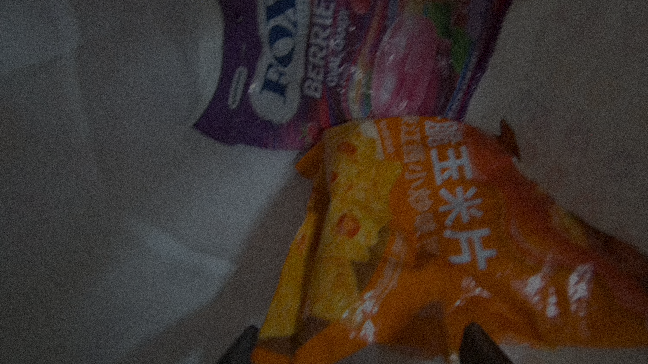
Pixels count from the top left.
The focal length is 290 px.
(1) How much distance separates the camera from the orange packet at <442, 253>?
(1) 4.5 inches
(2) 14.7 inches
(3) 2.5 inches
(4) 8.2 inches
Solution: 1
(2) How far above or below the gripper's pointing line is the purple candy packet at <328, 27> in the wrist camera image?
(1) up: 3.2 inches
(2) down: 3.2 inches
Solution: 1
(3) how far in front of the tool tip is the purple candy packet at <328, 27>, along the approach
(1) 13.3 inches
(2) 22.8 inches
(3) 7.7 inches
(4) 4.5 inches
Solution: 4
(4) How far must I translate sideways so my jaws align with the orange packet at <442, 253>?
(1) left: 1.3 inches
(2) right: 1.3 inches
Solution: 2
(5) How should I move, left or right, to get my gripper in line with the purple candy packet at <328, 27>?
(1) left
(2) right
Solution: 1
